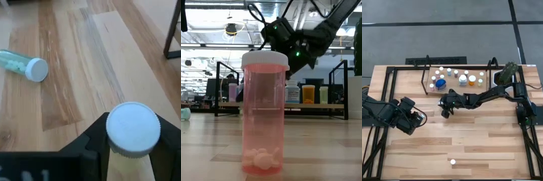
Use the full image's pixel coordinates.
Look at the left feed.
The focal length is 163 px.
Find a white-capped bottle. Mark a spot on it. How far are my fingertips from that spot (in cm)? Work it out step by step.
Where the fingertips would meet: at (127, 119), depth ≈ 10.9 cm
White-capped bottle: at (133, 127), depth ≈ 7.6 cm
Ahead = object depth − fingertip depth = 7.6 − 10.9 = -3.3 cm
Right of the fingertips ≈ 0.0 cm
Down from the fingertips ≈ -0.2 cm
Distance = √(ahead² + right² + down²) = √((-3.3)² + 0.0² + (-0.2)²) = 3.3 cm
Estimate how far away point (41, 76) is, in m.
0.189
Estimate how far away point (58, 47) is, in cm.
22.8
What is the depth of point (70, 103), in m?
0.175
